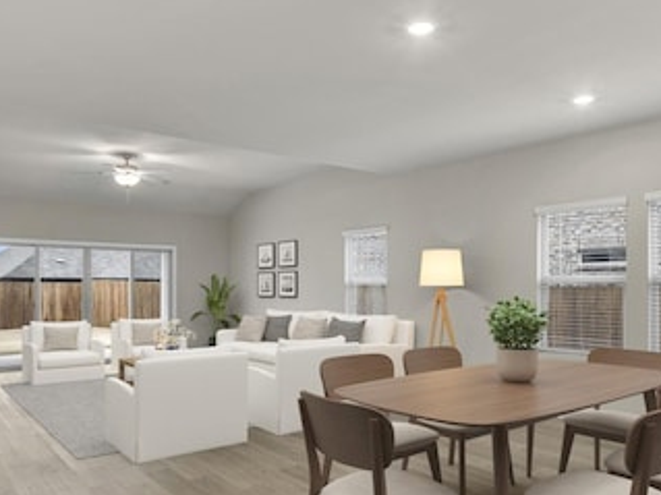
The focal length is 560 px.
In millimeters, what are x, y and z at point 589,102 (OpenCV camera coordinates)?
(1781, -976, 3942)

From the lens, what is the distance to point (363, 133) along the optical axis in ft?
15.8

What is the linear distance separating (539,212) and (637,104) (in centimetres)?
125

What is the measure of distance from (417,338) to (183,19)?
4.14 meters

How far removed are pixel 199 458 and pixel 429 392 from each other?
6.72 feet

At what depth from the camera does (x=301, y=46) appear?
3.11m

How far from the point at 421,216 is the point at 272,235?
299cm

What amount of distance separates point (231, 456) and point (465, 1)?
10.0ft

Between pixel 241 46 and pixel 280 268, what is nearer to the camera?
pixel 241 46

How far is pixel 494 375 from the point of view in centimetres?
276

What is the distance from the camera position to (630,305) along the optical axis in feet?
14.2

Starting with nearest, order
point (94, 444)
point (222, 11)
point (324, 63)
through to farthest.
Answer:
point (222, 11)
point (324, 63)
point (94, 444)

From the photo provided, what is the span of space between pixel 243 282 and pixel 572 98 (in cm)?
633

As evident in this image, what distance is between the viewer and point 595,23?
110 inches

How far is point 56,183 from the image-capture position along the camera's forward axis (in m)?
7.66

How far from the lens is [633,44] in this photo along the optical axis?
3.02 metres

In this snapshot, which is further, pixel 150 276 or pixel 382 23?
pixel 150 276

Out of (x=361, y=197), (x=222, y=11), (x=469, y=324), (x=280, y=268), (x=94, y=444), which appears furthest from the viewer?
(x=280, y=268)

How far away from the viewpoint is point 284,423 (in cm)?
435

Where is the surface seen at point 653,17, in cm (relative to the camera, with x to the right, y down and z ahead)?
(152, -106, 272)

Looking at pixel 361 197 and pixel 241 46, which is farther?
pixel 361 197

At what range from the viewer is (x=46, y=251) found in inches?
330

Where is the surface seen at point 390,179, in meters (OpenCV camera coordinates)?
(0.70, -0.75, 6.56)
